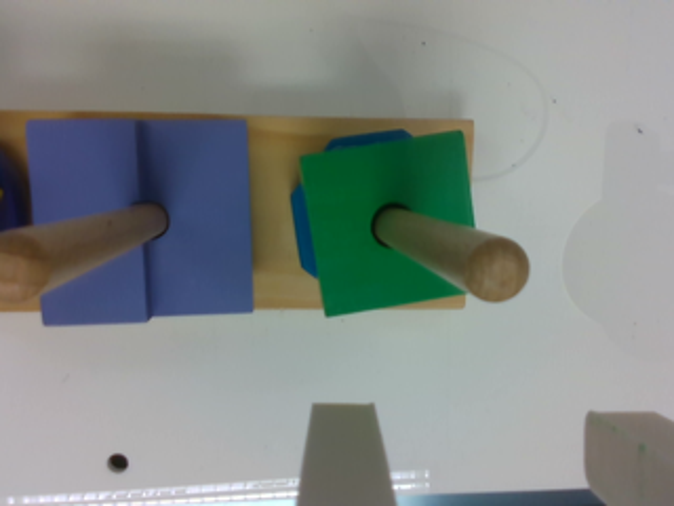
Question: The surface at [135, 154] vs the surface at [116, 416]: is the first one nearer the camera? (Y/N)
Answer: Y

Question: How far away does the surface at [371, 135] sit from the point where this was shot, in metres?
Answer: 0.259

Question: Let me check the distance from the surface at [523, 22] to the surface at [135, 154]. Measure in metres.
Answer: 0.188

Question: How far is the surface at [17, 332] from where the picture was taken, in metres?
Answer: 0.303

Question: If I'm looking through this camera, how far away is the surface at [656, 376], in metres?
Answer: 0.334

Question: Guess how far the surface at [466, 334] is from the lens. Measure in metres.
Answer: 0.323

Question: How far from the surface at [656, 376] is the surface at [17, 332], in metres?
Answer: 0.315

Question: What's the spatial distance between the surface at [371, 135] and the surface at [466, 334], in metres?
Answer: 0.120

